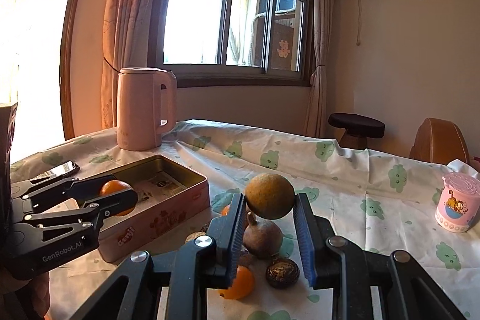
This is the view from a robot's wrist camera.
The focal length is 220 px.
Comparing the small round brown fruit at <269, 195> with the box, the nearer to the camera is the small round brown fruit.
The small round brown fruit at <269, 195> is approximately 1.0 inches in width.
